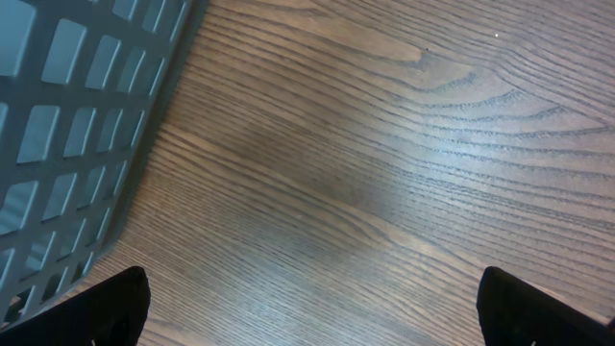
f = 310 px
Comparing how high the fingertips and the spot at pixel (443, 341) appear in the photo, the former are higher.
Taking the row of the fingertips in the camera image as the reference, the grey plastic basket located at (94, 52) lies above it.
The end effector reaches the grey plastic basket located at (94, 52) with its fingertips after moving 3.9 in to the left, 2.4 in up and 3.2 in forward.
